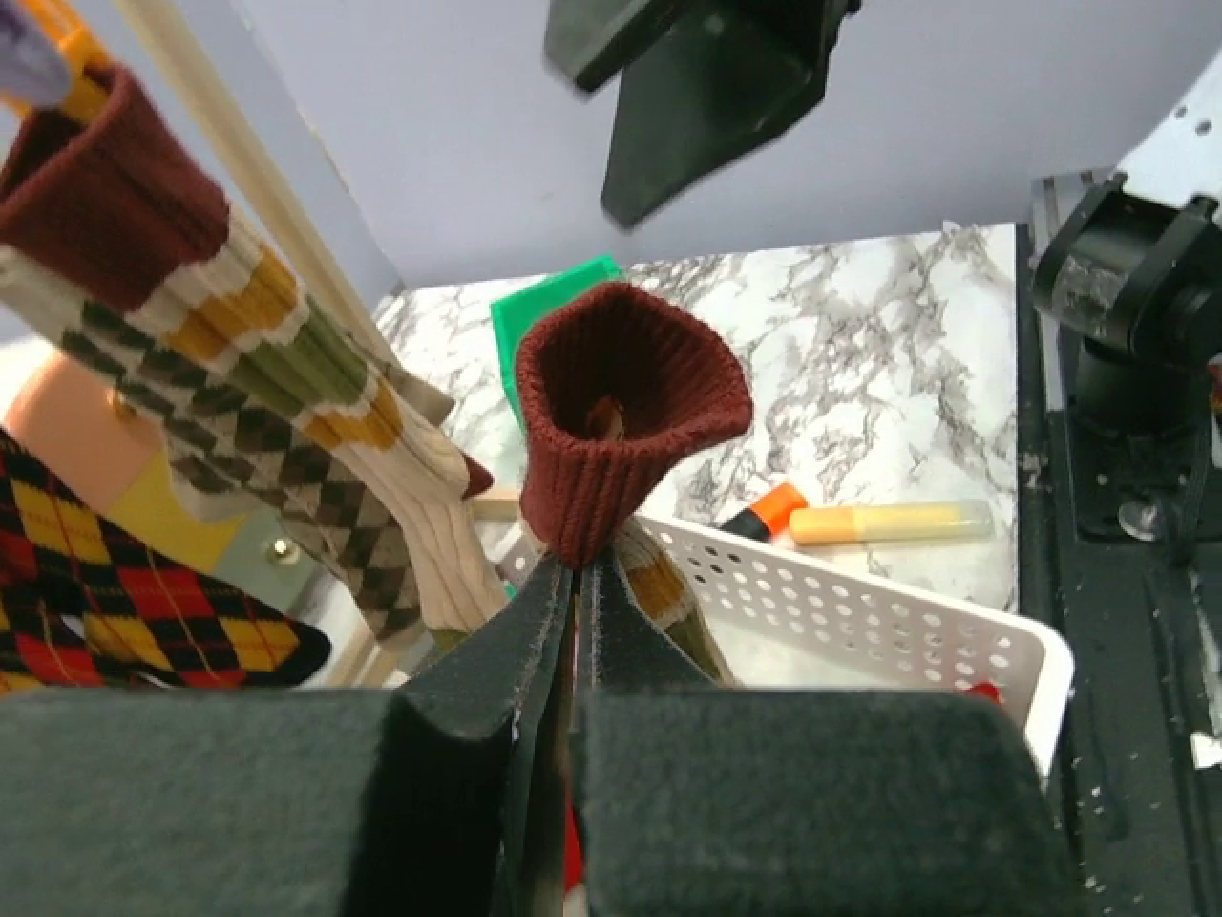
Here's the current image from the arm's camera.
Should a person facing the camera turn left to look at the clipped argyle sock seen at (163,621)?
no
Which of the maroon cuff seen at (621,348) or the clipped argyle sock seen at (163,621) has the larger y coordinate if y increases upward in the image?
the maroon cuff
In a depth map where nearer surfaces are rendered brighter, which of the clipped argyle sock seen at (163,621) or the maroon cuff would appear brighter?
the maroon cuff
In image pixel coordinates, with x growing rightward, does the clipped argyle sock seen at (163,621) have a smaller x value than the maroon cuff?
yes
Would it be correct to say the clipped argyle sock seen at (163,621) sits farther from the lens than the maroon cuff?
yes
